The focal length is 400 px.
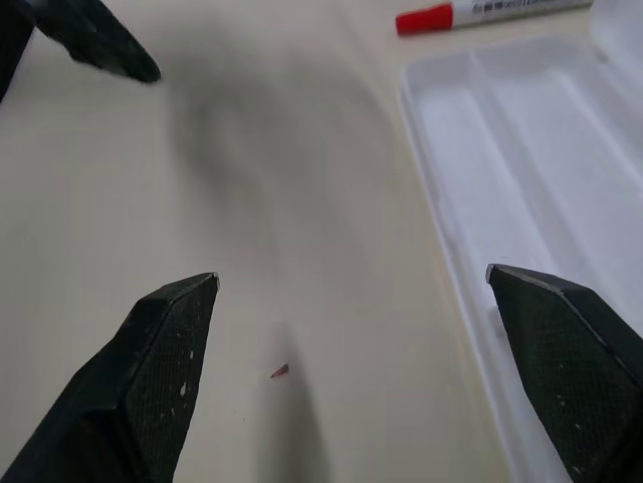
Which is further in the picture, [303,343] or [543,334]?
[303,343]

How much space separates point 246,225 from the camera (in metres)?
0.175

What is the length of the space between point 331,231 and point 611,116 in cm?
14.9

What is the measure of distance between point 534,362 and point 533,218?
0.326 ft

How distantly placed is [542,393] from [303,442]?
0.076 metres

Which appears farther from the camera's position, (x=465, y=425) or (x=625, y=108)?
(x=625, y=108)

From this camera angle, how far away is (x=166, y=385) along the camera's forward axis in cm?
7.0

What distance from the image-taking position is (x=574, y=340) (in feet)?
0.223

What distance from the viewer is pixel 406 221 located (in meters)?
0.168

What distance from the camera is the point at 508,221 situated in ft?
0.533

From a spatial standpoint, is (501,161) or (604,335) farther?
(501,161)

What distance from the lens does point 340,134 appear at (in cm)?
20.2

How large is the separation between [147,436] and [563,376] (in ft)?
0.238

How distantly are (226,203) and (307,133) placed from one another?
5.8 cm

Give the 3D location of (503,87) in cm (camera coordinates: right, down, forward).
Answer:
(10.0, -8.2, 20.8)

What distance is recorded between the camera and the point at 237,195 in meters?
0.186

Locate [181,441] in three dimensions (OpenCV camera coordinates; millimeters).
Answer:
(-26, 38, 76)

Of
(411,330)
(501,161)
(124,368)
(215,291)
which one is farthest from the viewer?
(501,161)

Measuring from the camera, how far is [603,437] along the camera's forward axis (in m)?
0.062

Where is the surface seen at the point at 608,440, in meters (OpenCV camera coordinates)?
(0.046, 0.031, 0.061)

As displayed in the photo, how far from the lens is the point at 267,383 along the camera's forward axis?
0.137 metres

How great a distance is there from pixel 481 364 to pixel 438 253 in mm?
45

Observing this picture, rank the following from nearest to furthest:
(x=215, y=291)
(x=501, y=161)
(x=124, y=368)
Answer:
(x=124, y=368) → (x=215, y=291) → (x=501, y=161)
